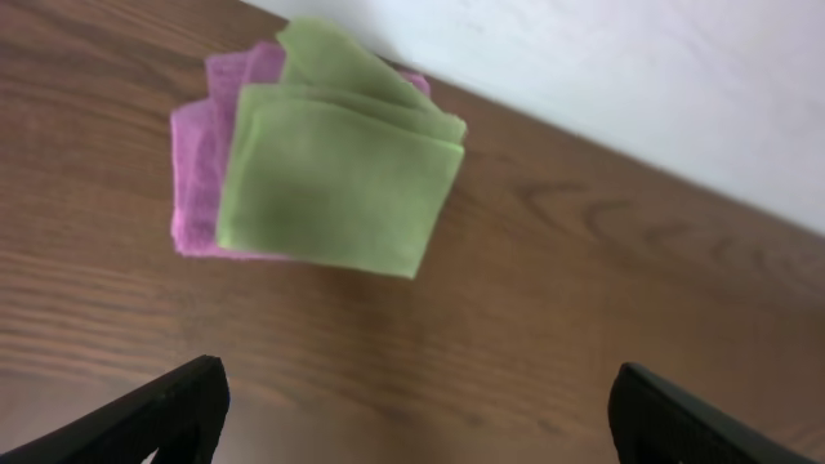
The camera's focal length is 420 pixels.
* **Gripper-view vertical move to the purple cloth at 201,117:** up
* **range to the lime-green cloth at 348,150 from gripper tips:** 8.3 inches
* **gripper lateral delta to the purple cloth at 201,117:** 6.3 inches left
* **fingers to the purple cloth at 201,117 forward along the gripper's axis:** 9.7 inches
